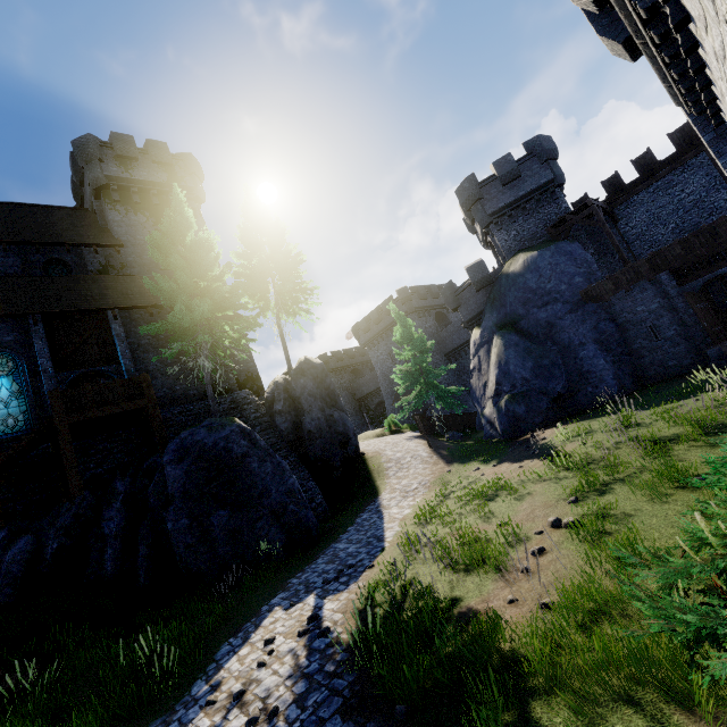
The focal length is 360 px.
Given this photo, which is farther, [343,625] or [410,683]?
[343,625]

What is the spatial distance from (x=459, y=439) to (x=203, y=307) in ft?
58.9

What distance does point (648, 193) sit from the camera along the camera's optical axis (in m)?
22.6

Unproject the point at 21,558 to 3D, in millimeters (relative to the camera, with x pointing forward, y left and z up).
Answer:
(12164, 11461, -6519)

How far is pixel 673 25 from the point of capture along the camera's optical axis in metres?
5.55

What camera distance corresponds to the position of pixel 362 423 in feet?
186

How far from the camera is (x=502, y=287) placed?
80.1 feet

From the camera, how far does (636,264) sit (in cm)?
1805

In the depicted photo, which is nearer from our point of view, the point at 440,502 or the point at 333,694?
the point at 333,694

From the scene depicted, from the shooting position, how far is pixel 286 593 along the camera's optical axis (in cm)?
1036

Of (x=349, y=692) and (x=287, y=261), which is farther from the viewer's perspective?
(x=287, y=261)

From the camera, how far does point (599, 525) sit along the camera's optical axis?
6980 mm

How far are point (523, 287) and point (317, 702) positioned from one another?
22.7 metres

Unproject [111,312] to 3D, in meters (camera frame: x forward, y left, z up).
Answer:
(18.34, 12.70, 2.55)

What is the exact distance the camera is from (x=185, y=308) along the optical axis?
16.3 m

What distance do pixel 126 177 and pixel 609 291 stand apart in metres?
30.8

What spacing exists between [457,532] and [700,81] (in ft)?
37.5

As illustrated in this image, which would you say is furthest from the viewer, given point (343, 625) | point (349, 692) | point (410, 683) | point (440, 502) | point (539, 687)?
point (440, 502)

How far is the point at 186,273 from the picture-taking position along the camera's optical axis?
17.4m

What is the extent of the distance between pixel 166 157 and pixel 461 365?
33.8m

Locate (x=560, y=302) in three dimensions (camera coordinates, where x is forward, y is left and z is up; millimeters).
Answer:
(20703, -11225, 3461)

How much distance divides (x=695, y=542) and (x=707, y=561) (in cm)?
34

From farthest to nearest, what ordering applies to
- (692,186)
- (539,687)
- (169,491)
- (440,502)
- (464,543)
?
(692,186) > (169,491) > (440,502) > (464,543) > (539,687)
